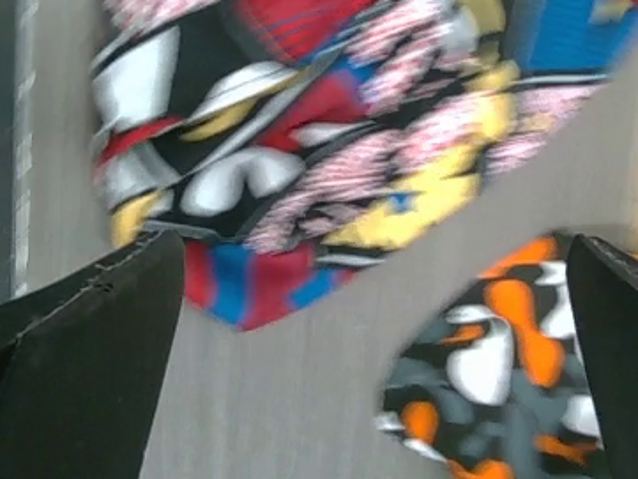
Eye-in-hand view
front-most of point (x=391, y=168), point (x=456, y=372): point (x=391, y=168)
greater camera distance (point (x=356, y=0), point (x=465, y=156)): point (x=465, y=156)
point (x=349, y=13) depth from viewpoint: 25.3 cm
